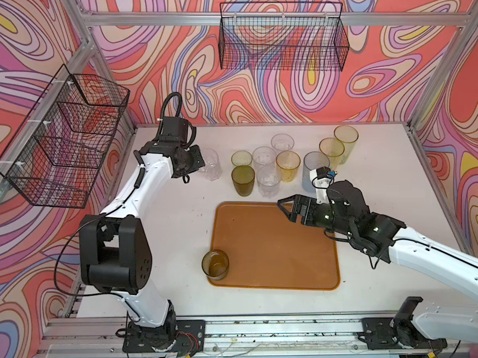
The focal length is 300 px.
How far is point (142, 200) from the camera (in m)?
0.515
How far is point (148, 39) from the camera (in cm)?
98.1
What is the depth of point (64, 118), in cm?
79.4
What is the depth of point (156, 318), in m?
0.618
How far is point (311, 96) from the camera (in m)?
1.173
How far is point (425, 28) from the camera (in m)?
0.968
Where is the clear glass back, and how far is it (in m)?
(281, 142), 1.125 m
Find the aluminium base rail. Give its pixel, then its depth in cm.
(89, 336), 76.7 cm
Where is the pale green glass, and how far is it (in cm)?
(239, 158), 103.8 cm
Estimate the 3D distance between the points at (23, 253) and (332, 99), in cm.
107.6
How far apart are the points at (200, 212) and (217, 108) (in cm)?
44.5
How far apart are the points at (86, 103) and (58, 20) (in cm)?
23.6
